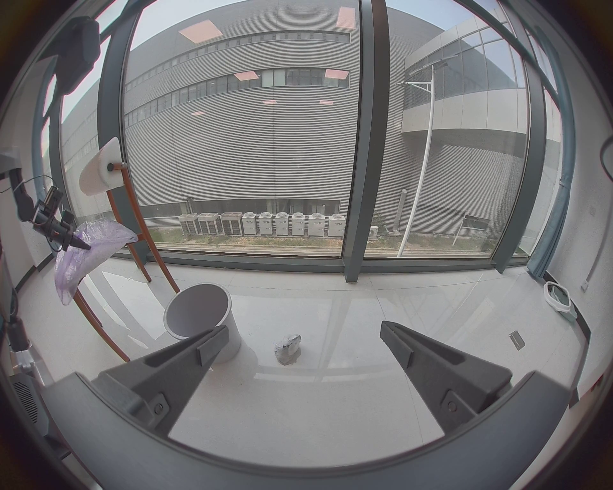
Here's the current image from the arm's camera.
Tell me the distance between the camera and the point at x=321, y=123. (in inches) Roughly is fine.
25 inches from the camera.

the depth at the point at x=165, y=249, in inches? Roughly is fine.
The camera is 40 inches from the point at x=165, y=249.

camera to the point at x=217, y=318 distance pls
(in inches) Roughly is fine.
Looks like 23 inches.

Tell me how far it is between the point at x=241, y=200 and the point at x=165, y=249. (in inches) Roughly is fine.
It's about 30 inches.

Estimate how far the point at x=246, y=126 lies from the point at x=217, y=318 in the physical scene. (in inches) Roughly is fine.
Just about 34 inches.

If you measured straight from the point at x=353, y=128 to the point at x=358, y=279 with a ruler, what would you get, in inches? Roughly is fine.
Somewhere around 31 inches.

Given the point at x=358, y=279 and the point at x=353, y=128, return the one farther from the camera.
The point at x=358, y=279, it's more distant.

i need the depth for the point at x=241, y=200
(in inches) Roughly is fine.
34 inches, roughly.

